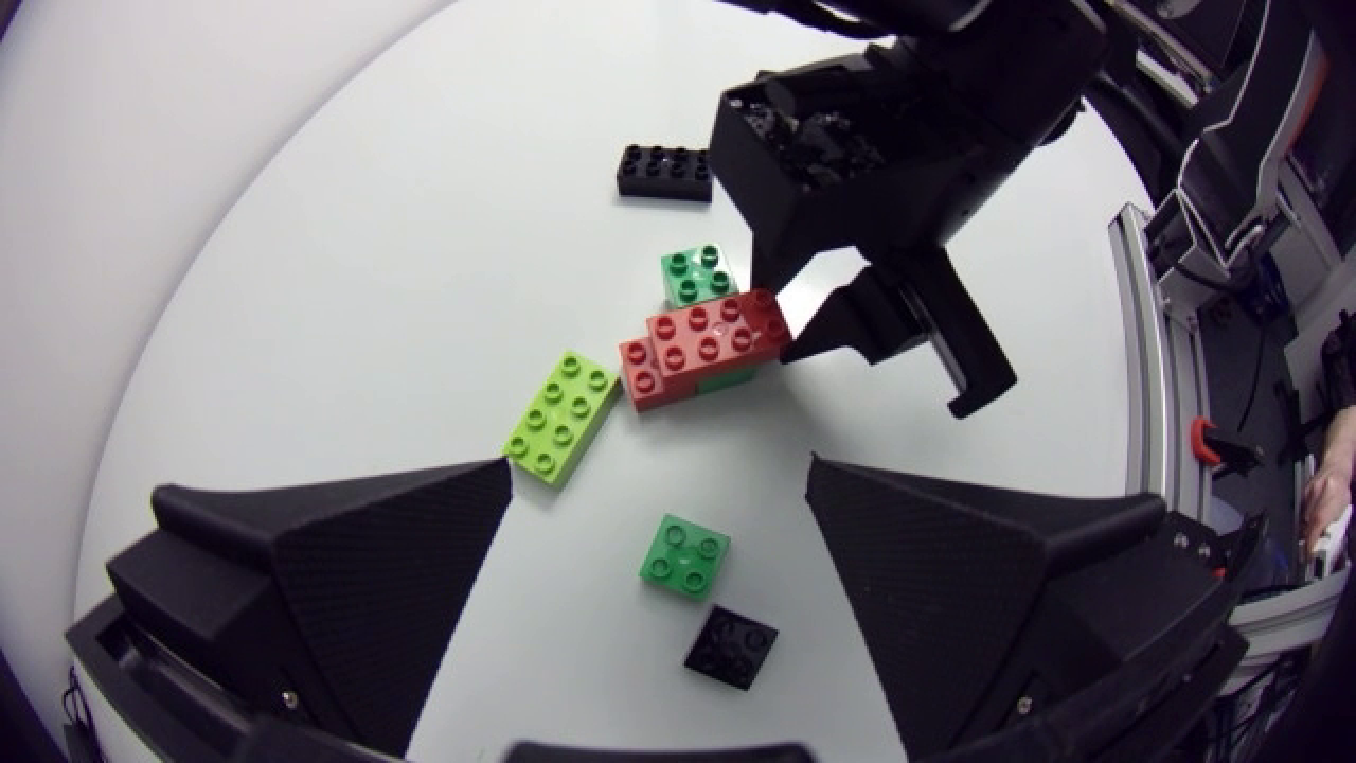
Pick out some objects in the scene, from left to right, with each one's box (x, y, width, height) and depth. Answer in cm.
- lime green toy brick: [502, 352, 117, 135]; 22.7 cm
- black toy brick: [617, 144, 95, 59]; 29.7 cm
- red toy brick: [619, 337, 78, 74]; 22.6 cm
- lime green toy brick: [640, 515, 91, 85]; 19.5 cm
- red toy brick: [646, 290, 144, 98]; 21.9 cm
- green toy brick: [661, 244, 76, 65]; 25.0 cm
- black toy brick: [684, 606, 94, 85]; 17.5 cm

